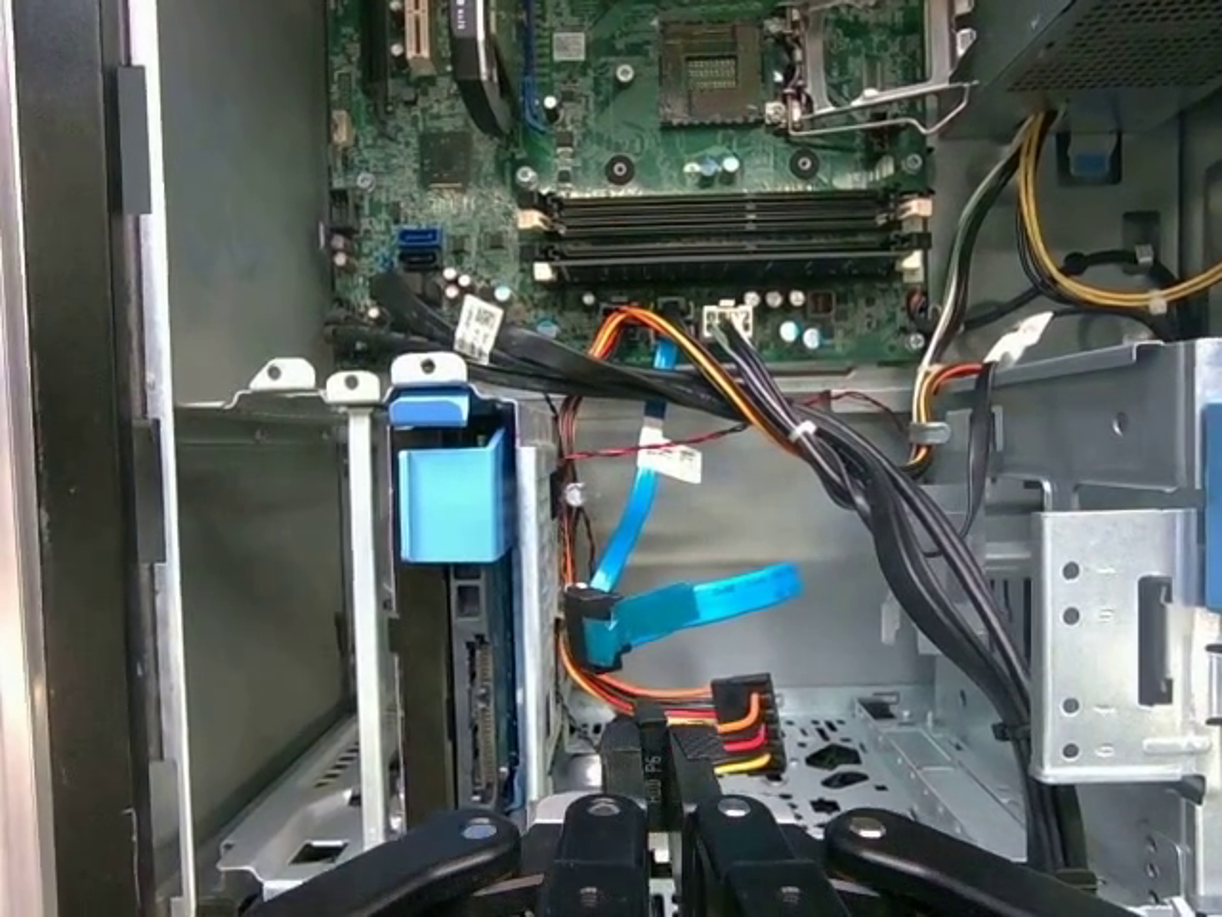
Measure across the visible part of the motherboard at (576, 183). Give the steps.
Real size ≈ 24.2 cm
Opposite edges: (333, 183), (927, 183)
Size in the image = 927 - 333 = 594 px
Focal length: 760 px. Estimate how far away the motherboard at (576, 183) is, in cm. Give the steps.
Depth = focal length * real size / size in the image = 760 * 24.2 / 594 = 31.0 cm
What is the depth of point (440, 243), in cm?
30.5
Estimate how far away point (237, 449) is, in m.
0.242
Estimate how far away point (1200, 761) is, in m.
0.166
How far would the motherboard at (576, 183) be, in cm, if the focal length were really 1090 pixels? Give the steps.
Depth = focal length * real size / size in the image = 1090 * 24.2 / 594 = 44.4 cm
